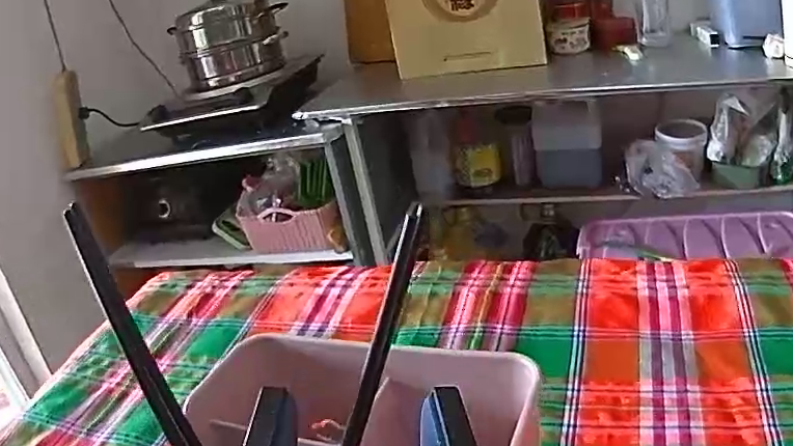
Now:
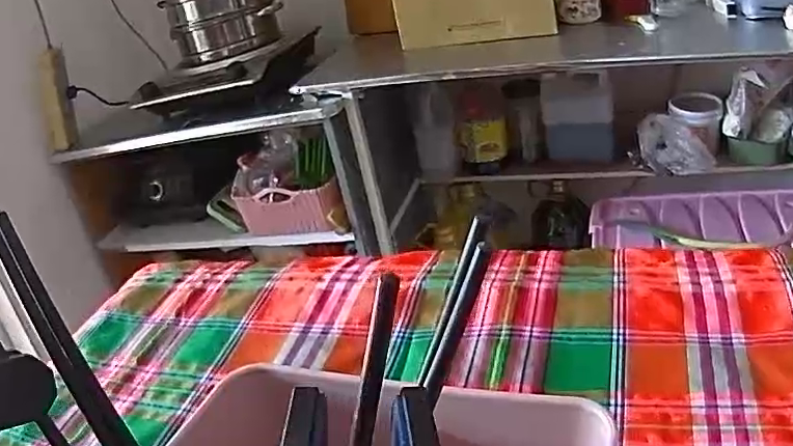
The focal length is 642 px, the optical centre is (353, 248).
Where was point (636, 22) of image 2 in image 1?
[622, 52]
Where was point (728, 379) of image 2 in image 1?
[674, 368]
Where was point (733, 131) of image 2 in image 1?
[716, 155]
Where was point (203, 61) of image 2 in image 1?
[211, 86]
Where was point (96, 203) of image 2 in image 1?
[106, 220]
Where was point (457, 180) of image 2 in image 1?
[452, 204]
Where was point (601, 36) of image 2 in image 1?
[589, 66]
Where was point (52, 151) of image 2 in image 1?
[64, 170]
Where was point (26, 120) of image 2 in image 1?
[40, 139]
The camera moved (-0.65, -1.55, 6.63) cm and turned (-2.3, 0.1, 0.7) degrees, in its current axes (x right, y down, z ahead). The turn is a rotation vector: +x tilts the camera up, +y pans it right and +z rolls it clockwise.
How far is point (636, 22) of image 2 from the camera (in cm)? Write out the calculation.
Match in image 1: (622, 52)
Lens distortion: too large to triangulate
Depth ~ 111.4 cm
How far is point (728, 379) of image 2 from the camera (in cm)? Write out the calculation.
Match in image 1: (674, 368)
Lens distortion: too large to triangulate
Depth ~ 34.6 cm
